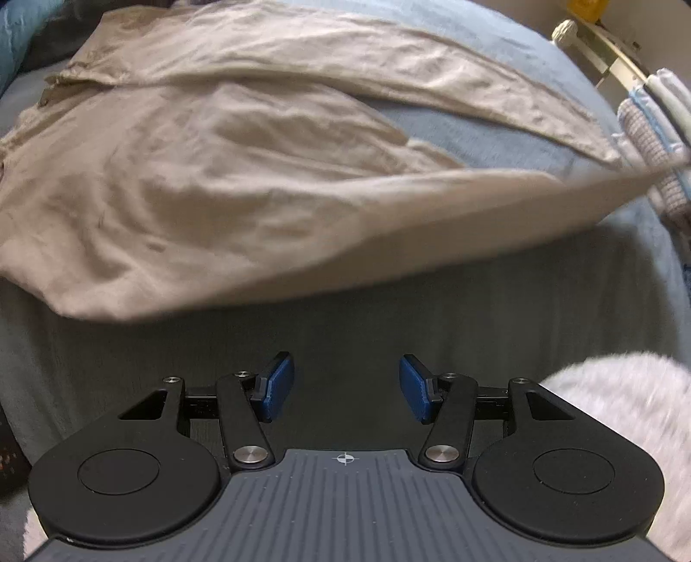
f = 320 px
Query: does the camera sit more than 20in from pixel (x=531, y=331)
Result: No
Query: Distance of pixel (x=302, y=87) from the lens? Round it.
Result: 10in
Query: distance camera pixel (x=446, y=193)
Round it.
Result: 6in
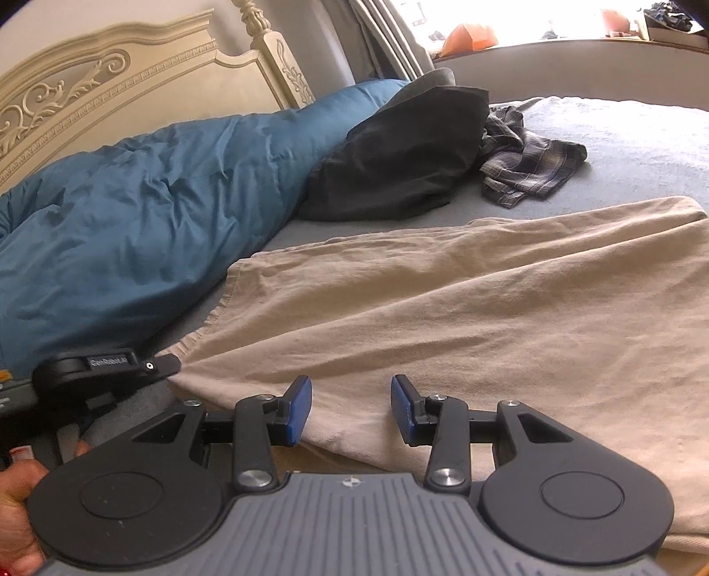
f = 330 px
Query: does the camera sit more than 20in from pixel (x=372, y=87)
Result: Yes
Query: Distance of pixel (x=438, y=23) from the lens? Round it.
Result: 49in
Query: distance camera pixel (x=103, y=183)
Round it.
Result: 15in
